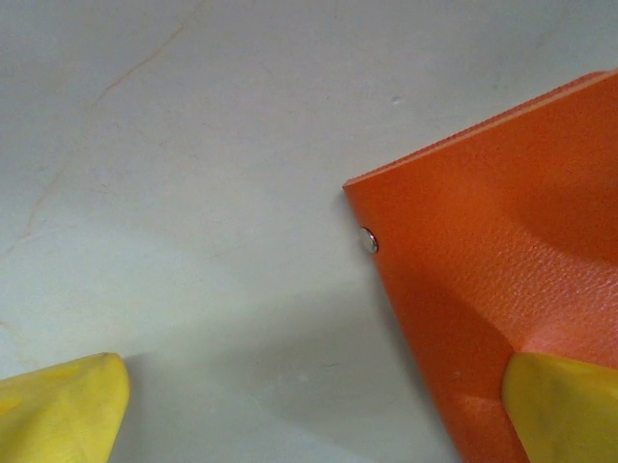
1. Kindly provide the distance between the point at <495, 222> and the point at <356, 231>. Report lengths in millimeters. Answer in a sentence.
Going straight from the point at <495, 222> to the point at <356, 231> covers 32 mm.
2. Kindly provide the distance between the point at <95, 184> and the point at <34, 396>. Report lengths in millimeters. Answer in a sentence.
Going straight from the point at <95, 184> to the point at <34, 396> covers 48 mm.
3. Kindly provide the distance between the point at <177, 396> and the point at <319, 299>. Report lengths in millimeters. Answer in a sentence.
Going straight from the point at <177, 396> to the point at <319, 299> covers 47 mm.
4. In this picture, how far from the camera is the point at <95, 184>? Report lengths in millimeters. Answer in a sentence.
In camera coordinates, the point at <95, 184> has a depth of 93 mm.
